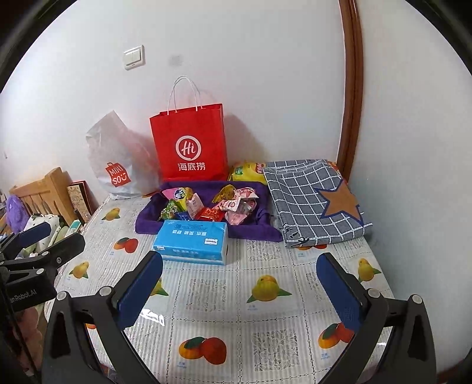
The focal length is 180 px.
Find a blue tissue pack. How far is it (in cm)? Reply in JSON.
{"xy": [189, 242], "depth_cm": 35.8}
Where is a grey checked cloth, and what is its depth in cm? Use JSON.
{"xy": [294, 182], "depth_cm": 57.4}
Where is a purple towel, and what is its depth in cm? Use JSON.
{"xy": [256, 227], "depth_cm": 42.0}
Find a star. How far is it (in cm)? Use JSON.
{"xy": [339, 199], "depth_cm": 48.7}
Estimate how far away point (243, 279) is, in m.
0.347
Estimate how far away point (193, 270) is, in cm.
36.5
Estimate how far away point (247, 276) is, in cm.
35.2
